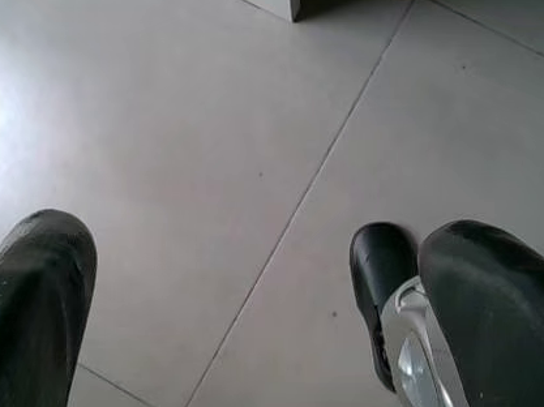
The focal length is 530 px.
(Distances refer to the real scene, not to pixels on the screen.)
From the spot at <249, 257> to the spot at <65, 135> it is 272 mm.
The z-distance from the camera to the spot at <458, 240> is 100 mm.
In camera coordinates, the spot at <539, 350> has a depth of 70 mm.
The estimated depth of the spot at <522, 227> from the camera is 620 mm.
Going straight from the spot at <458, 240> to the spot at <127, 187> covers 583 mm.
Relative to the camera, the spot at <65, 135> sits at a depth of 641 mm.
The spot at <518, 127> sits 616 mm from the camera.
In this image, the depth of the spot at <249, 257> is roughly 645 mm.
